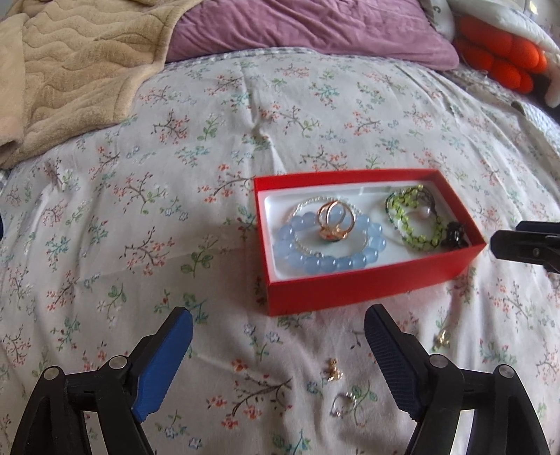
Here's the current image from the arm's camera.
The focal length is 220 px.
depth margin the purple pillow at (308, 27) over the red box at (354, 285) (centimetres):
28.1
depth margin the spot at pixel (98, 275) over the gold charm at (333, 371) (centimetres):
3.5
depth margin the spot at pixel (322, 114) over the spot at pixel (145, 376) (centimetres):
25.8
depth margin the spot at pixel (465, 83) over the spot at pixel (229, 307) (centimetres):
27.6
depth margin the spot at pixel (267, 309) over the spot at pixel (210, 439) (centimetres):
6.0
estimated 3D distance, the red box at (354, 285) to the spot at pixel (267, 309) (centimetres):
6.7
